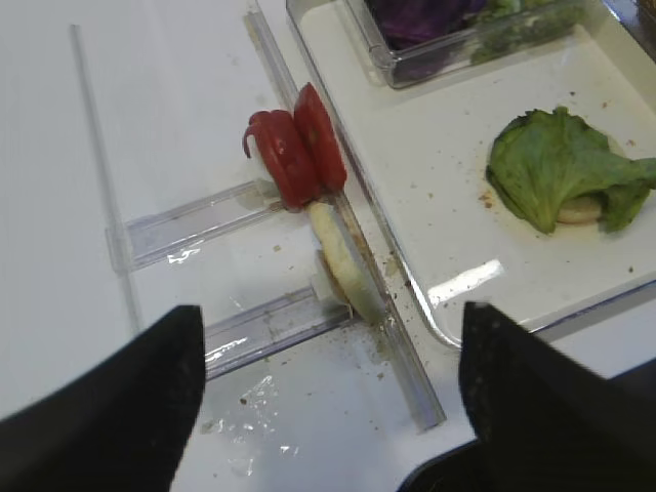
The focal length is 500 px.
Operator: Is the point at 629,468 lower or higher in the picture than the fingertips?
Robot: Lower
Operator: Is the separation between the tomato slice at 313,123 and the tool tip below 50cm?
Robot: Yes
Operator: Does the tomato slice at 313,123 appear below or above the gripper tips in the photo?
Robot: Above
